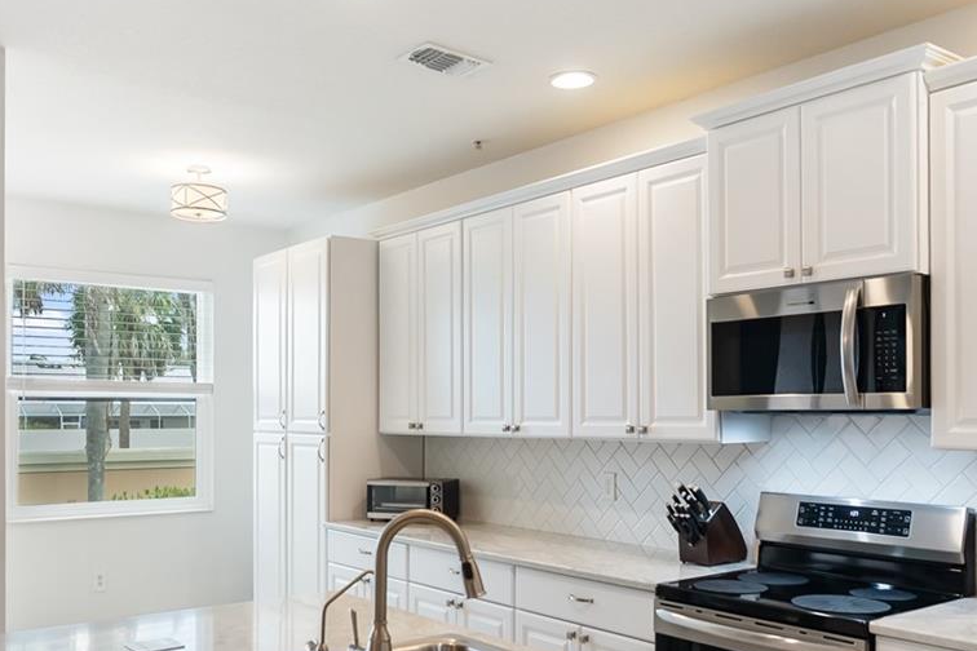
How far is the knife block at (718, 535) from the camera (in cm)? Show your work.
Opposite edges: (678, 549), (749, 549)
Physical span ≈ 27.4 cm
Apparent span = 749 − 678 = 71 px
Focal length ≈ 920 px
Distance from the camera = focal length × physical span ÷ apparent span = 920 × 27.4 ÷ 71 = 355.0 cm
